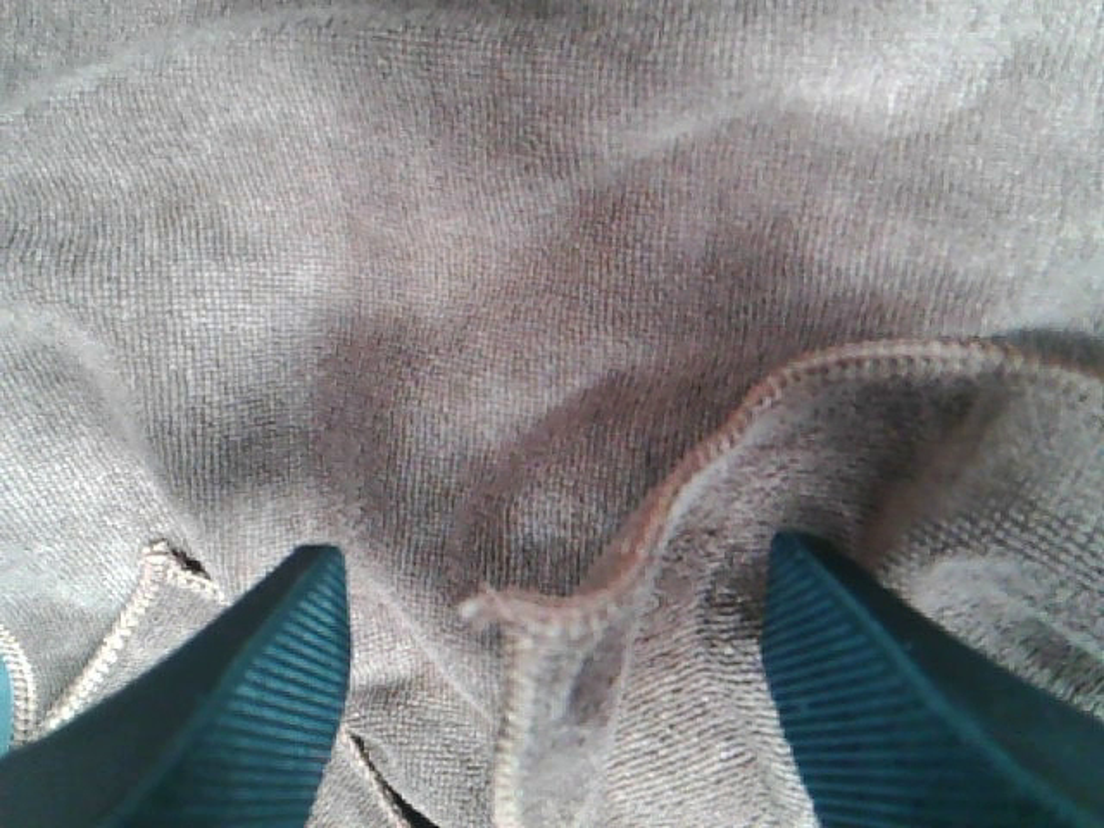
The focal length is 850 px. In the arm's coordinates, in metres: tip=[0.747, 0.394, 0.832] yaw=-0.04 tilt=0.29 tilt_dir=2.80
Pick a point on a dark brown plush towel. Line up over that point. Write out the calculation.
Dark brown plush towel: at (516, 309)
Going straight down, the gripper lands at: (584, 527)
Error right in the image ≈ -0.014 m
Error up in the image ≈ 0.034 m
Image right, in the arm's axes = (cos(yaw), sin(yaw)) = (cos(-0.04), sin(-0.04)) = (0.999, -0.040)
Image up, in the arm's axes = (-sin(yaw), cos(yaw)) = (0.040, 0.999)
Move = error right × image right + error up × image up = -0.014 × (0.999, -0.040) + 0.034 × (0.040, 0.999) = (-0.013, 0.035) m
New position = tip + move = (0.747, 0.394) + (-0.013, 0.035) = (0.734, 0.429) m
Length of the move = √((-0.013)² + 0.035²) = 0.037 m
Lined up to begin with (within 0.02 m)? 0.037 ≥ 0.02, so no
